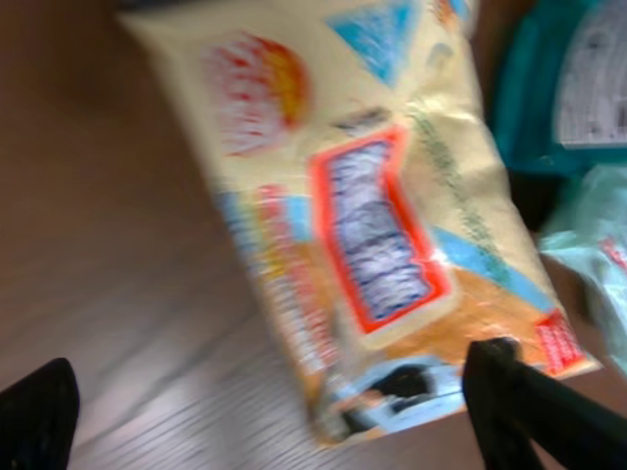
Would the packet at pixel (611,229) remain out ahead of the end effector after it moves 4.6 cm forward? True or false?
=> true
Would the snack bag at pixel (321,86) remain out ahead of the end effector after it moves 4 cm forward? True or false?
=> true
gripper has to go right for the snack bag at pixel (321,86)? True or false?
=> true
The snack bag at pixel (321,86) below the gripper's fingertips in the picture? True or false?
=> False.
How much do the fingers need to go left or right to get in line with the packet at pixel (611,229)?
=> My estimate is 6.1 in to the right.
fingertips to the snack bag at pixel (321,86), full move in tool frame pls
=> It's 0.9 in to the right, 2.2 in up and 3.4 in forward in the gripper's frame.
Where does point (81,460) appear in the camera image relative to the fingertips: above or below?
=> Point (81,460) appears below the fingertips in the camera image.
